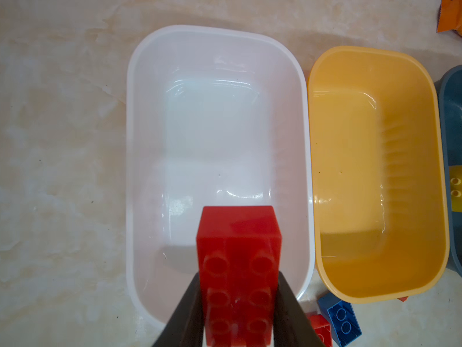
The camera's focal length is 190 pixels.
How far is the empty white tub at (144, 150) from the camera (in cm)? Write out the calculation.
Actual size ≈ 16.2 cm
Opposite edges: (126, 177), (311, 173)
Apparent size = √((311 - 126)² + (177 - 173)²) = 185 px
Distance from the camera = focal length · actual size / apparent size = 190 · 16.2 / 185 = 16.6 cm
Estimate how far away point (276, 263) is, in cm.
7.1
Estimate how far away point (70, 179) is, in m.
0.205
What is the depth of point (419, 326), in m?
0.277
